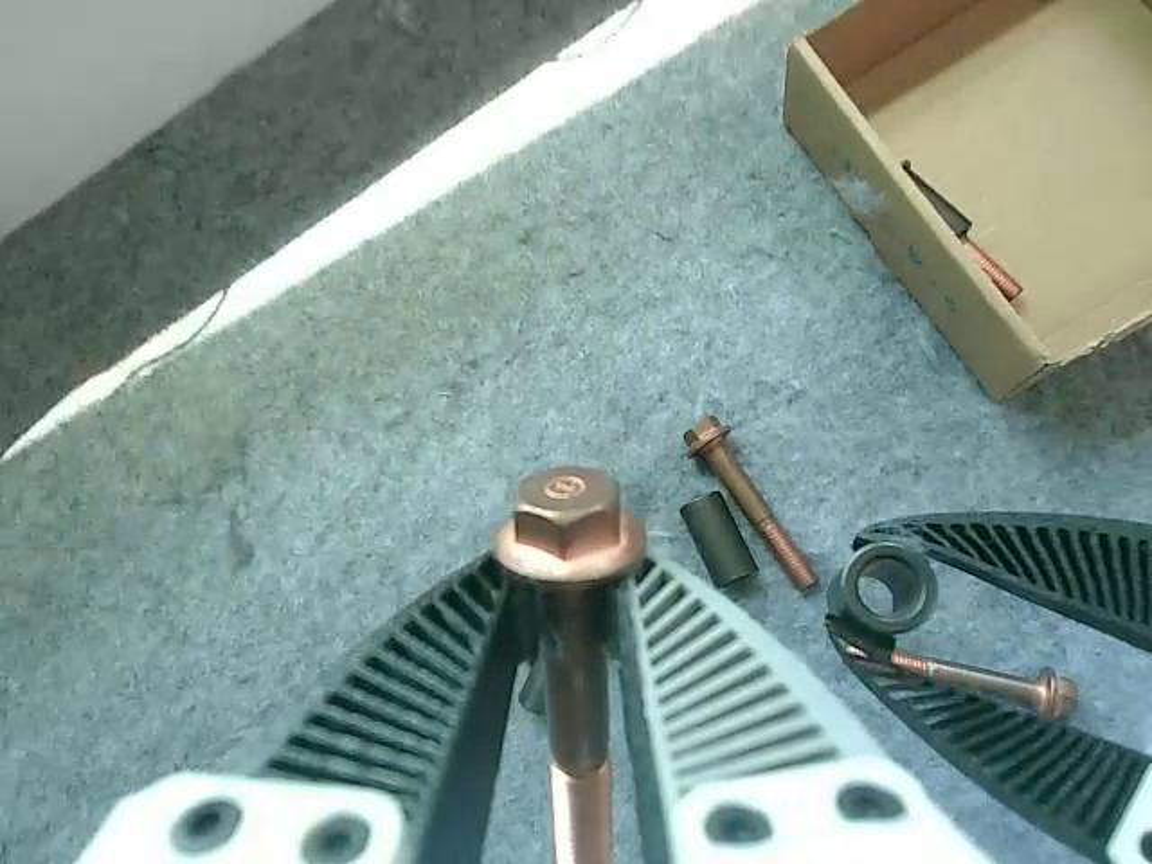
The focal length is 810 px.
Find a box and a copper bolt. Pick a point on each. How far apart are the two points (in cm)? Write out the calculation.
Box: pixel (1014, 99), depth ≈ 33.6 cm
Copper bolt: pixel (706, 440), depth ≈ 31.6 cm
Gap across the image ≈ 19.1 cm
Depth gap = 33.6 − 31.6 = 2.0 cm
Total distance = √(gap across the image² + depth gap²) = √(19.1² + 2.0²) = 19.2 cm
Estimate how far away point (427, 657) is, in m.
0.10
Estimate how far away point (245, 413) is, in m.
0.38
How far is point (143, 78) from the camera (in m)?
0.40
